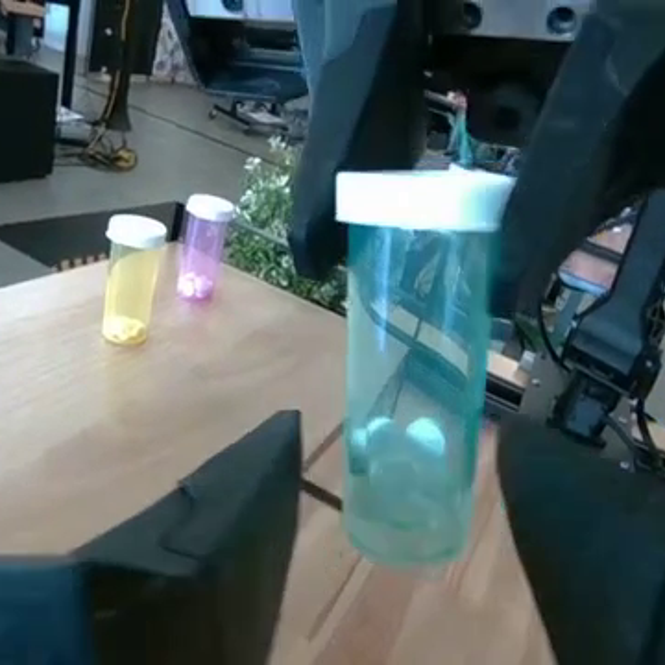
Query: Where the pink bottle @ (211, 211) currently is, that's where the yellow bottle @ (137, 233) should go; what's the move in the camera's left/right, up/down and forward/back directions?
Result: right: 1.9 cm; up: 2.4 cm; forward: 6.6 cm
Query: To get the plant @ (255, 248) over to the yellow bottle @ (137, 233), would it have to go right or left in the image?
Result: left
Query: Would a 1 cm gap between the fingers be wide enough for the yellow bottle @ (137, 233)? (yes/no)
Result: no
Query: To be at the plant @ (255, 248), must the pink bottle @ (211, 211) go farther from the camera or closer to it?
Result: farther
